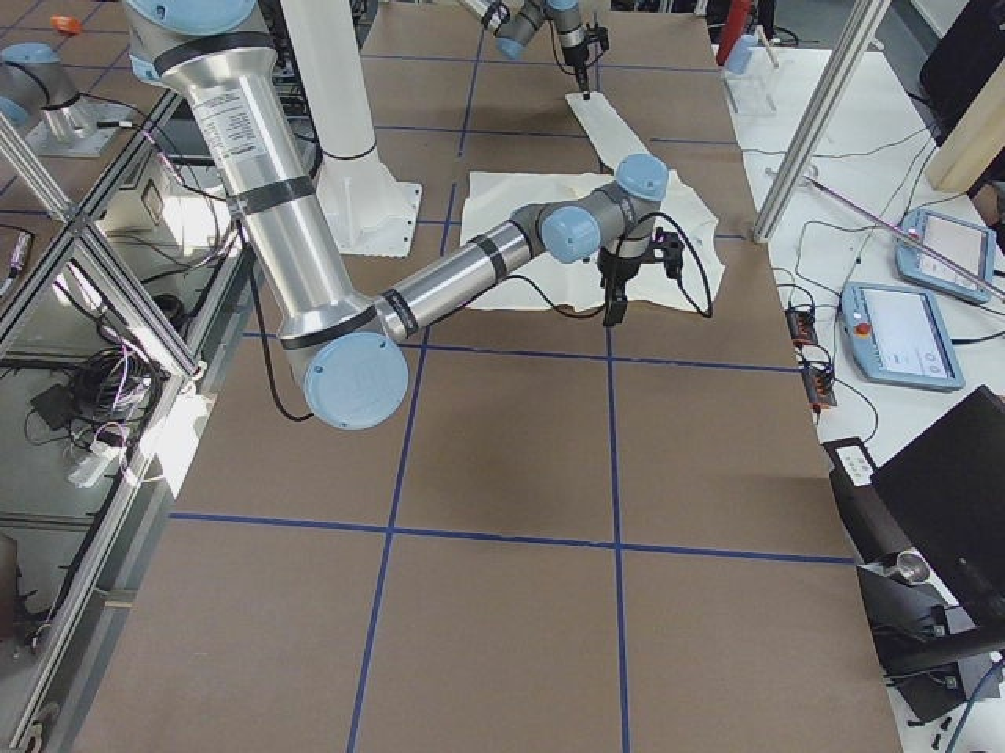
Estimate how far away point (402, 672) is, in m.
0.892
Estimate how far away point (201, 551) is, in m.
0.999
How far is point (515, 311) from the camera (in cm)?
130.9
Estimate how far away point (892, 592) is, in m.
1.020
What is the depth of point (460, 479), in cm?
107.5
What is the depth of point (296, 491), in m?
1.060
